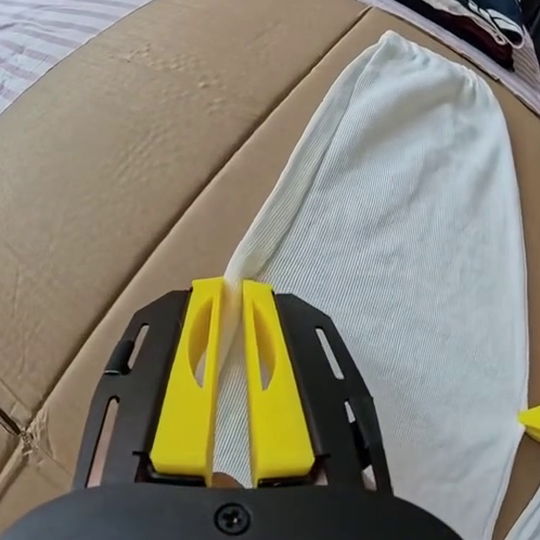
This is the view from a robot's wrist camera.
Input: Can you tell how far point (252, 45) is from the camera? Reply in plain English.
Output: The scene depth at point (252, 45) is 34.3 centimetres.
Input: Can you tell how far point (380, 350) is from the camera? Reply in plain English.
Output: The scene depth at point (380, 350) is 24.4 centimetres.
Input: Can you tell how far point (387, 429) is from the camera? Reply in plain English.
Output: The scene depth at point (387, 429) is 22.6 centimetres.
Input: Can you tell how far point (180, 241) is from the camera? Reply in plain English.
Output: The scene depth at point (180, 241) is 25.1 centimetres.
